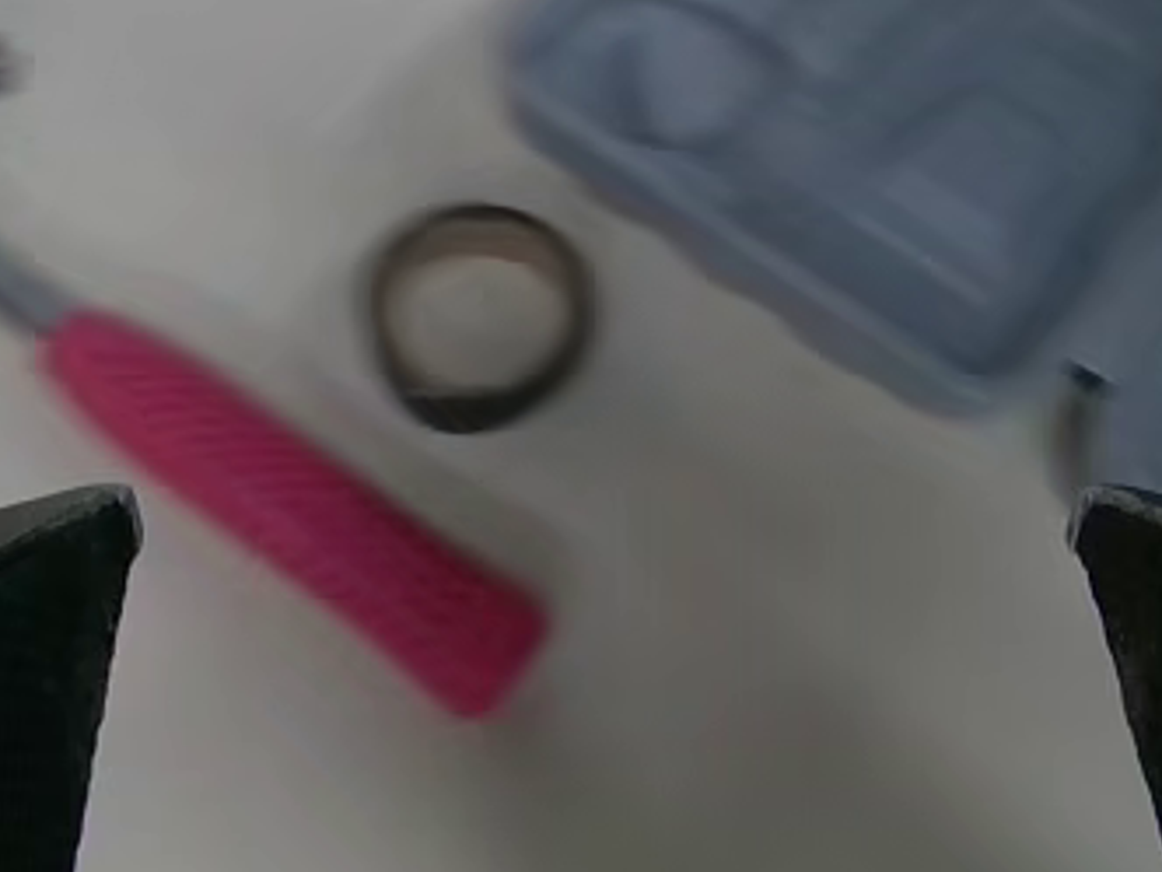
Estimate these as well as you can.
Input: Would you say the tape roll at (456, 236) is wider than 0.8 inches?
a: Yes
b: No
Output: a
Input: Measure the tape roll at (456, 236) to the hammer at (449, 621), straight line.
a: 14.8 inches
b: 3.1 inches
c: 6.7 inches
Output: b
